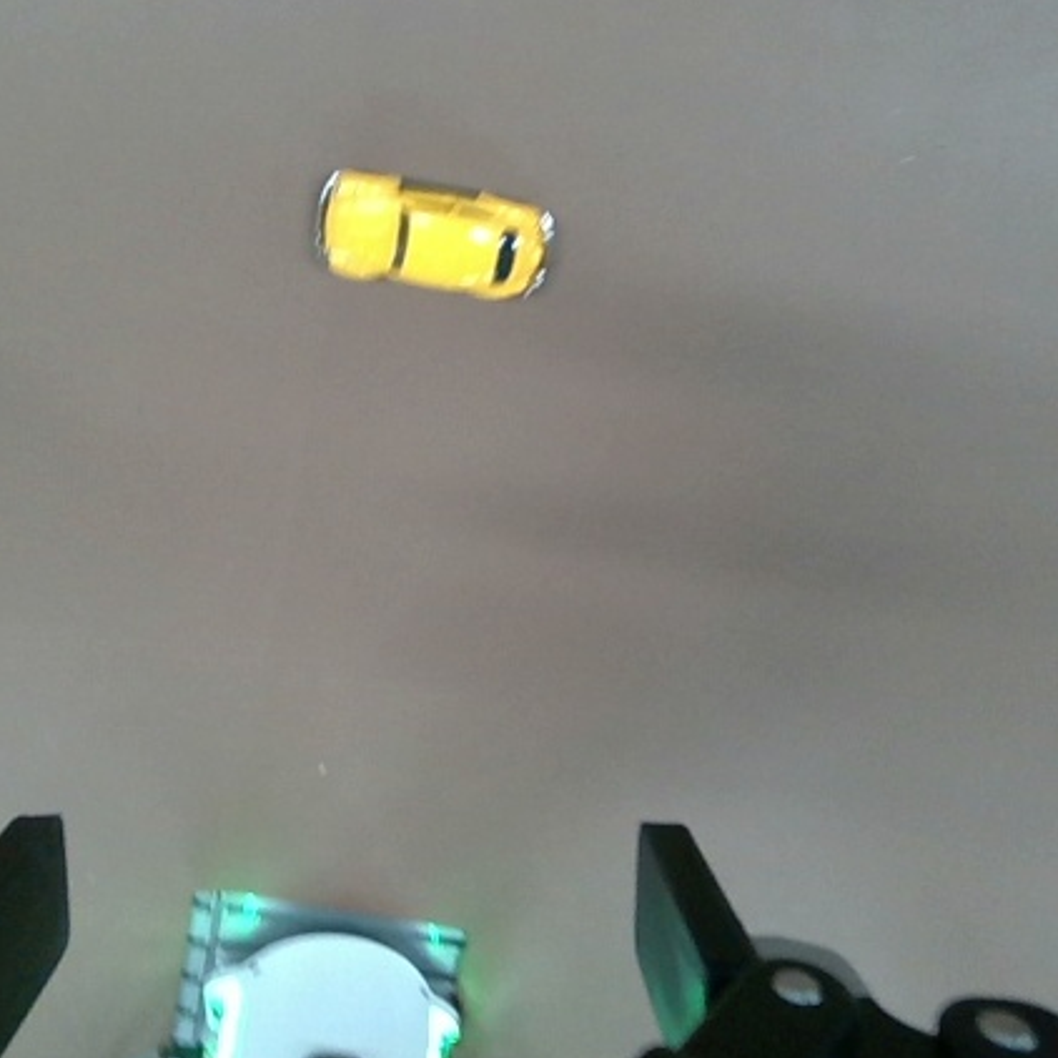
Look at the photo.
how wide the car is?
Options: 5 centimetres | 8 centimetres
5 centimetres
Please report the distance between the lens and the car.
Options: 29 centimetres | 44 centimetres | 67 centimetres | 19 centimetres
44 centimetres
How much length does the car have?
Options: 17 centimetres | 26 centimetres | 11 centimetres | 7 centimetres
11 centimetres
